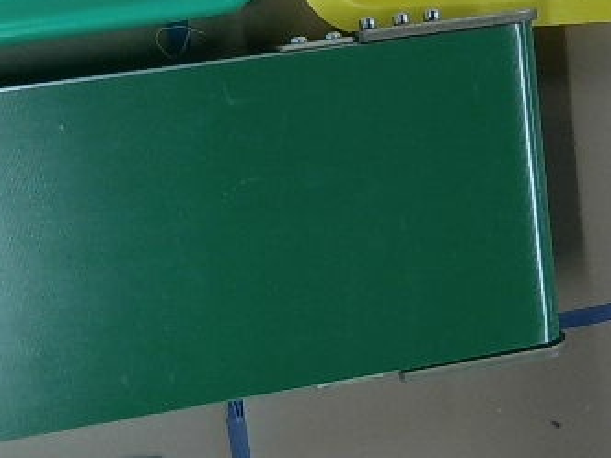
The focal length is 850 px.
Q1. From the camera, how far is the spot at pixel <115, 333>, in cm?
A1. Approximately 37.8 centimetres

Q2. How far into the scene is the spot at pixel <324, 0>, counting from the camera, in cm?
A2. Approximately 39.0 centimetres

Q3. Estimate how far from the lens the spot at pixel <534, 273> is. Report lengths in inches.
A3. Approximately 15.2 inches

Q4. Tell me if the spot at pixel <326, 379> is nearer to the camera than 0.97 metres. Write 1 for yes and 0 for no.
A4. 1

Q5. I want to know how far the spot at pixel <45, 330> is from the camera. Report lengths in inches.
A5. Approximately 14.8 inches

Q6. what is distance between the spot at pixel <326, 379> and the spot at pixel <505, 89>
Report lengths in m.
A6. Approximately 0.153 metres

